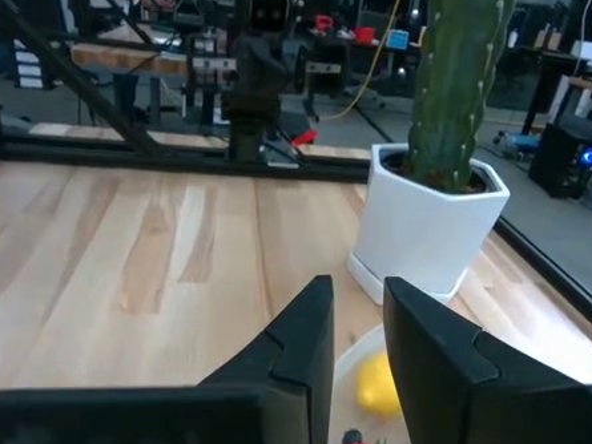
- depth from camera for the spot at pixel x=309, y=358
Measure in meters. Number only.
= 0.067
- Seen from the camera, which is farther off, the spot at pixel x=443, y=205 or the spot at pixel x=338, y=266?
= spot at pixel x=338, y=266
- Compute the norm of the vector from the spot at pixel x=456, y=12 to the spot at pixel x=338, y=266. Measure in meters. Number only.
= 0.283
- Please tell me whether the spot at pixel x=456, y=12 or the spot at pixel x=29, y=265 is farther from the camera.
= spot at pixel x=29, y=265
- Which is nearer to the camera, would you say: the spot at pixel x=277, y=330 or the spot at pixel x=546, y=194?
= spot at pixel x=277, y=330
- Q: distance between the spot at pixel x=309, y=358 and the spot at pixel x=443, y=205, in meters? Number only.
= 0.328
- what's the real distance the spot at pixel x=546, y=194 to the spot at pixel x=277, y=330
Measure in meters. Number only.
= 3.763
